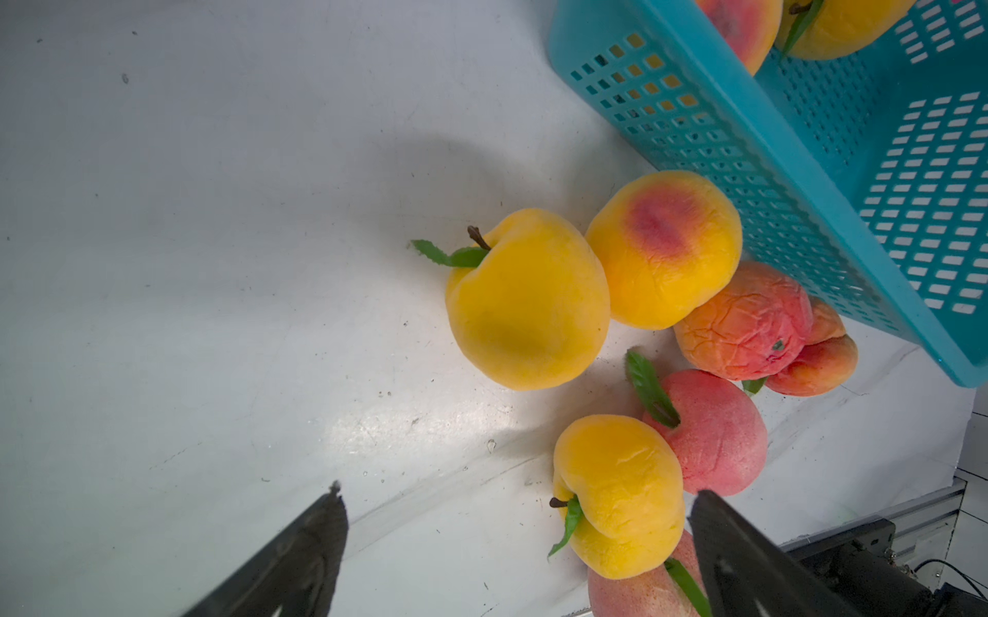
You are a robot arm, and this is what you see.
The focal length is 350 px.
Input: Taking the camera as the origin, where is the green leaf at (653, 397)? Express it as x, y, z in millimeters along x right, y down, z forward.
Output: (98, 55, 231)
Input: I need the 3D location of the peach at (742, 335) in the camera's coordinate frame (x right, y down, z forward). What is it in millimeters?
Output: (128, 14, 188)
